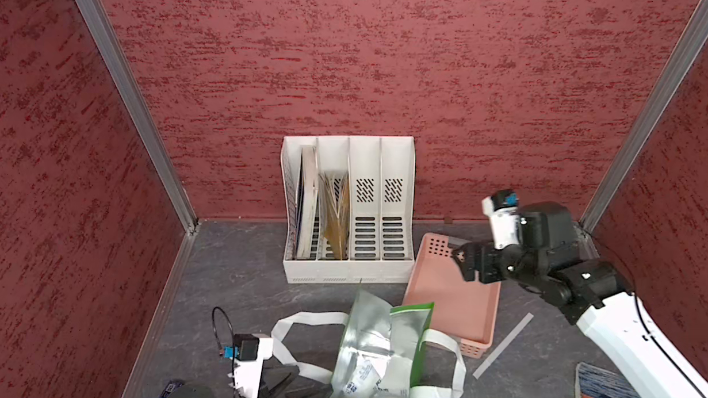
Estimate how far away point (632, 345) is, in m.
0.47
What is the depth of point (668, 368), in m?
0.45
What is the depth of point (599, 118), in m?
1.01
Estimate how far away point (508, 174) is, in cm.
114.4
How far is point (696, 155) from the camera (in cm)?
86.3
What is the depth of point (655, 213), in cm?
98.9
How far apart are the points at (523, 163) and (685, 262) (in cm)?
43.4
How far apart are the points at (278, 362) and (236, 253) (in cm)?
55.1
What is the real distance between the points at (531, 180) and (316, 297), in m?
0.67
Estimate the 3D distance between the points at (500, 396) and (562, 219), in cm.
49.6
